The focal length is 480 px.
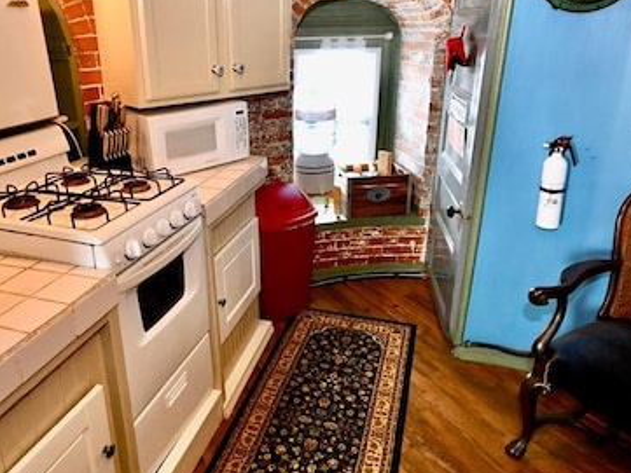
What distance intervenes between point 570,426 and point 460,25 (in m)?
2.04

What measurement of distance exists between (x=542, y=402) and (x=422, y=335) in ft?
2.21

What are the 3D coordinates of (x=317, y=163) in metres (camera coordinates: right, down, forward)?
(0.00, -0.55, 3.49)

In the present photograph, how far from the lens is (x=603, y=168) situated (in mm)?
2115

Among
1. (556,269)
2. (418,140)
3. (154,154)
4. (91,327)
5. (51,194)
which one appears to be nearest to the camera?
(91,327)

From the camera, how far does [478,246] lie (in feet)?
8.11

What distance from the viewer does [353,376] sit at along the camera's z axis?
8.29ft

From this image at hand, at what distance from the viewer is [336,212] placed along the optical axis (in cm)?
351

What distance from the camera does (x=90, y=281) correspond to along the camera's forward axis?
124cm

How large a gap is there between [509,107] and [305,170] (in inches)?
64.2

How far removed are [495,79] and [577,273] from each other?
0.88m

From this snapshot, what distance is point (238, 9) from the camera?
83.6 inches

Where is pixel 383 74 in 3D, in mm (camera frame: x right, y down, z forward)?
(478, -1178, 3373)

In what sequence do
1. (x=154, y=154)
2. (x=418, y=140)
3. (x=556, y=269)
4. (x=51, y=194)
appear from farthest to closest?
1. (x=418, y=140)
2. (x=556, y=269)
3. (x=154, y=154)
4. (x=51, y=194)

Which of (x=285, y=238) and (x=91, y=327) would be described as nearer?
(x=91, y=327)

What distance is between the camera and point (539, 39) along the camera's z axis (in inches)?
79.6

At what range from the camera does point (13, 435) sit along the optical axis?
107 centimetres

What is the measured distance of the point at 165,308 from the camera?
5.46ft

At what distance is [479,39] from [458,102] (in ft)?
1.37

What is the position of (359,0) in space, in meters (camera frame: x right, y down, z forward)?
(0.29, -1.61, 3.12)

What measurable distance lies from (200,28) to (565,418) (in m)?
2.29

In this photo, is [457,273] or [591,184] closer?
[591,184]

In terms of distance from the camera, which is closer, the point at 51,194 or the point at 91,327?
the point at 91,327
